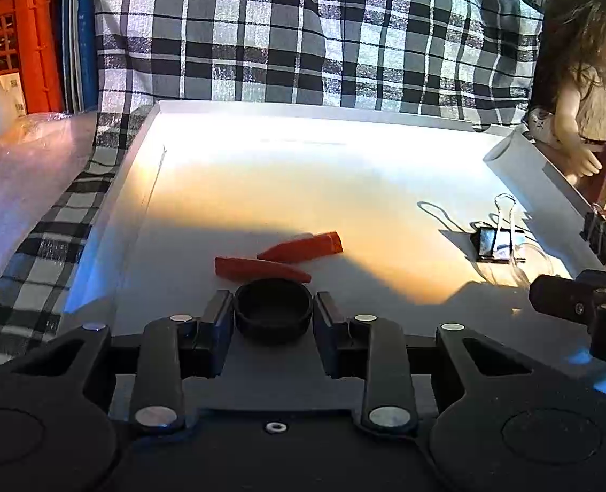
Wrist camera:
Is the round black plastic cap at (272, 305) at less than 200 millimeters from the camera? Yep.
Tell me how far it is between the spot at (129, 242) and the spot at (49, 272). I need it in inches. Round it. Best guess: 2 inches.
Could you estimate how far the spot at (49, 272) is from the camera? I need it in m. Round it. Estimated at 0.17 meters.
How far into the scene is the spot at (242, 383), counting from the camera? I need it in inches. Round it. Approximately 6 inches.
